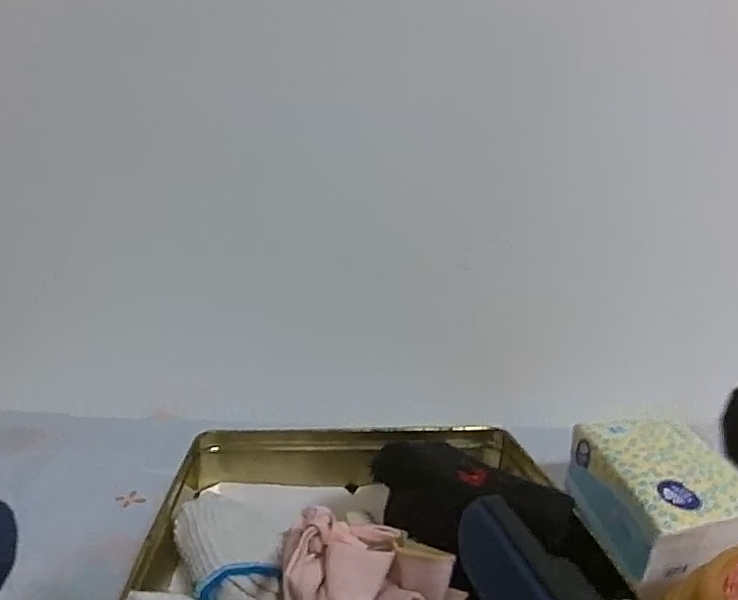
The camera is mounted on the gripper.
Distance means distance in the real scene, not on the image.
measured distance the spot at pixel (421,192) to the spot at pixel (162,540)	0.299 m
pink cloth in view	yes
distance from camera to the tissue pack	0.244 m
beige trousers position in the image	not in view
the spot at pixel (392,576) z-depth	0.204 m
